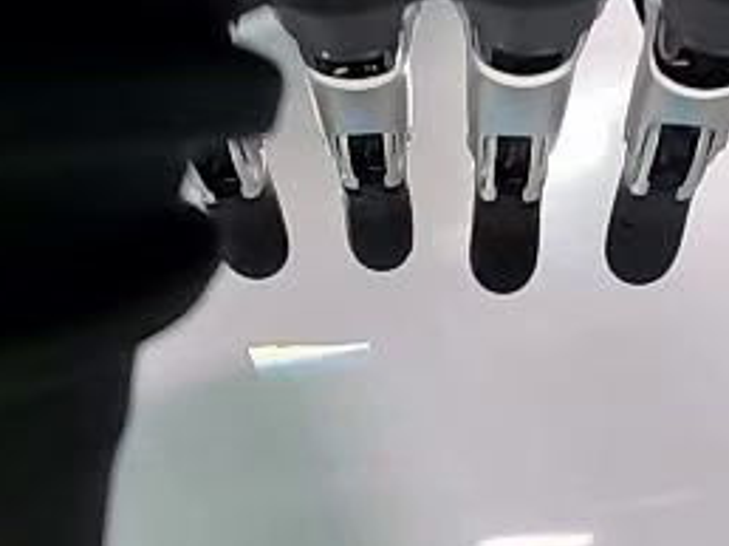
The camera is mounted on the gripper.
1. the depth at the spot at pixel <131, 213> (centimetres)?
7.1 centimetres
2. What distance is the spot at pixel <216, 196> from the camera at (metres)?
0.242 metres
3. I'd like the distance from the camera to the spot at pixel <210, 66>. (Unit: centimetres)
7.1 centimetres
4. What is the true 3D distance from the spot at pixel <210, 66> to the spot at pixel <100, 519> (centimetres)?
4.2 centimetres
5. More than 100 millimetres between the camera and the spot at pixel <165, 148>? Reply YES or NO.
NO
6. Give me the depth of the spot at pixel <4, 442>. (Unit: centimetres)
6.8 centimetres
